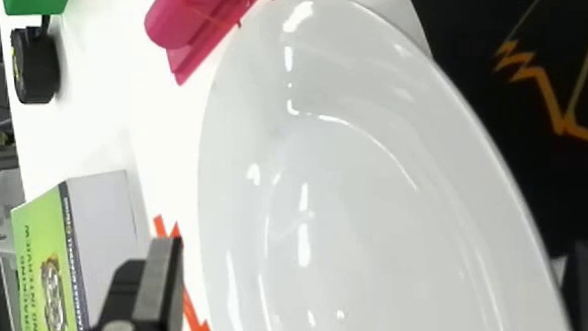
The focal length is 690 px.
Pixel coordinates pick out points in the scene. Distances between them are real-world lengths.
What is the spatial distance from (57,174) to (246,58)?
0.47 meters

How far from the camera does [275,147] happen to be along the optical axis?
0.30 m

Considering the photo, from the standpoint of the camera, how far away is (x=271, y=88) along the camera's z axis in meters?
0.28

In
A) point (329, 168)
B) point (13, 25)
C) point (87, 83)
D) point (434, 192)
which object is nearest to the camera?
point (434, 192)

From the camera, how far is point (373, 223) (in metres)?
0.26

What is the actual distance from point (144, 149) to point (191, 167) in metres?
0.08

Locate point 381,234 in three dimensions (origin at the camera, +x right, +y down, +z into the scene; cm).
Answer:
(3.1, 2.5, 25.5)

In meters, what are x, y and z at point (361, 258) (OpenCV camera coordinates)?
(0.025, 0.036, 0.268)

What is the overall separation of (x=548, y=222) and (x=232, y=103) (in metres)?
0.15

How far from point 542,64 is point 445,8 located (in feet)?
0.13

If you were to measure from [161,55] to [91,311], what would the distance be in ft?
0.65

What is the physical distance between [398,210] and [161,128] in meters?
0.24

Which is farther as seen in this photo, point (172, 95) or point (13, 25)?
point (13, 25)

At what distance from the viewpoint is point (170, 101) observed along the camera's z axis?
16.96 inches

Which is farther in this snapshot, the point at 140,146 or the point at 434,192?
the point at 140,146

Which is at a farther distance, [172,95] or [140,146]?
[140,146]

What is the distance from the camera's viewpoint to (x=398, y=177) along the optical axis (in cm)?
24.1

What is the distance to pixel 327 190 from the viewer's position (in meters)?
0.28

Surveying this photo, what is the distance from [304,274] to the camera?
1.000 feet

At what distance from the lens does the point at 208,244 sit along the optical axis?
1.158ft

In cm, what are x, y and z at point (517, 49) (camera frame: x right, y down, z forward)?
(6.3, -3.3, 20.5)

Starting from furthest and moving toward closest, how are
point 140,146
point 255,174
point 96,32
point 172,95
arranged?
point 96,32, point 140,146, point 172,95, point 255,174

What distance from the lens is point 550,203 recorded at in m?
0.20
